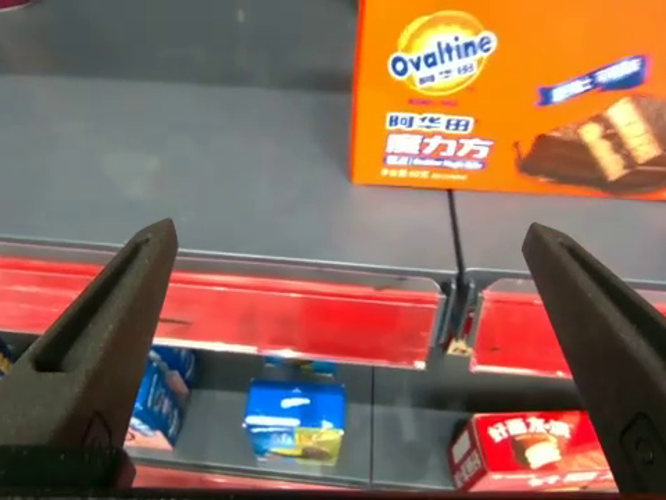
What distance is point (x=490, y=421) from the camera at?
It's about 481 mm away.

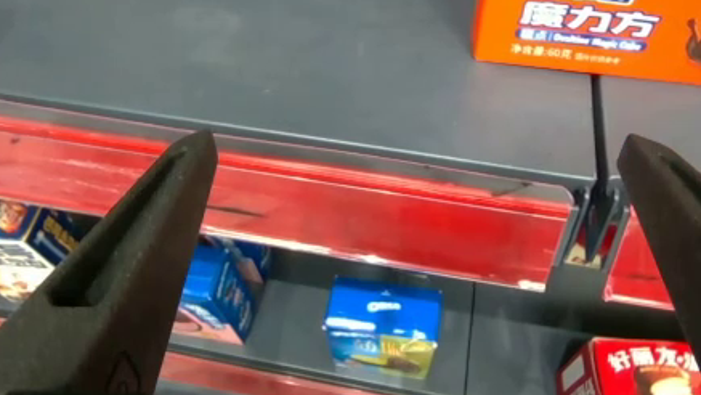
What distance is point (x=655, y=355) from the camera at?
It's about 451 mm away.

